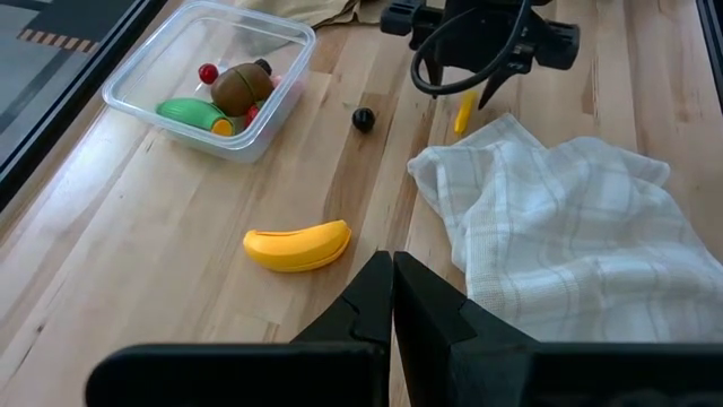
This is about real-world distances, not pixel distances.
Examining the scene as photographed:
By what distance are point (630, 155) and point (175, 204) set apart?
44.1 cm

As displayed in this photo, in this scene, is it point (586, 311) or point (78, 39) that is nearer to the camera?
point (586, 311)

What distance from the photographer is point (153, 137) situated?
0.409m

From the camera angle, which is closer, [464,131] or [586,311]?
[586,311]

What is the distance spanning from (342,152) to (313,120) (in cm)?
5.6

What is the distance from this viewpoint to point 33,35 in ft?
5.881

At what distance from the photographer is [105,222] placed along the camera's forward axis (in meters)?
0.363

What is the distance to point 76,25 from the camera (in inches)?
71.78

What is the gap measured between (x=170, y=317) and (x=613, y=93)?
531 millimetres

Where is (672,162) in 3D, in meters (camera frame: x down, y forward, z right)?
(-0.047, 0.383, 0.326)

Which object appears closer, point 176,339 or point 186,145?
point 176,339

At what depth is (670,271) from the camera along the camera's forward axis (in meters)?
0.281

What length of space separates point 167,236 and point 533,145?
0.383 m

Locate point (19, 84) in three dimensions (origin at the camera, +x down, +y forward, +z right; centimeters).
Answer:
(-55.3, 164.0, -155.4)

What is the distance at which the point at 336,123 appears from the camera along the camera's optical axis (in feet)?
1.355

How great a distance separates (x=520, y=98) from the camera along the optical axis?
42.6cm

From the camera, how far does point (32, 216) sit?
1.205 feet
